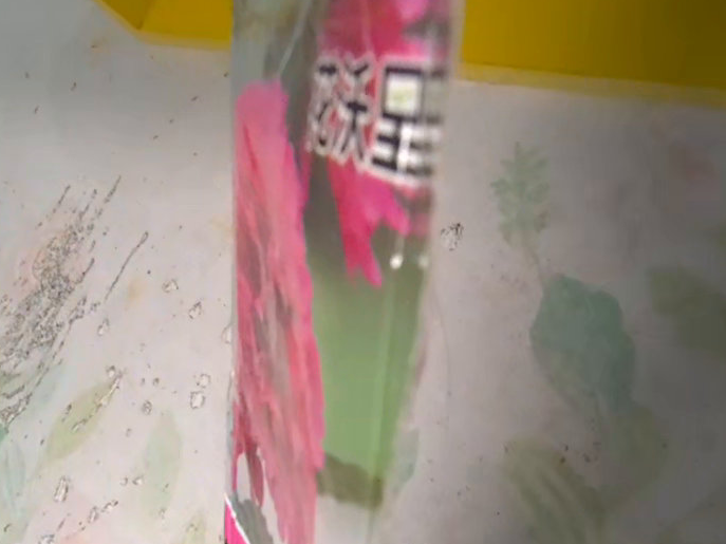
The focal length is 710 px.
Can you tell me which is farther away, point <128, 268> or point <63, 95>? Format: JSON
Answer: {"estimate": "point <63, 95>"}
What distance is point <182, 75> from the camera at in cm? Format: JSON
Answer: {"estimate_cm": 39.2}
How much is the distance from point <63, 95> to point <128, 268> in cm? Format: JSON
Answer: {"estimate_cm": 14.7}
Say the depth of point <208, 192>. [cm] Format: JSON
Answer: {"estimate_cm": 35.1}
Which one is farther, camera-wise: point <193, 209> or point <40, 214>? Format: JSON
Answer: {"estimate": "point <40, 214>"}
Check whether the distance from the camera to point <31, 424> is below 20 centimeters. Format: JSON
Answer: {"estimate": false}
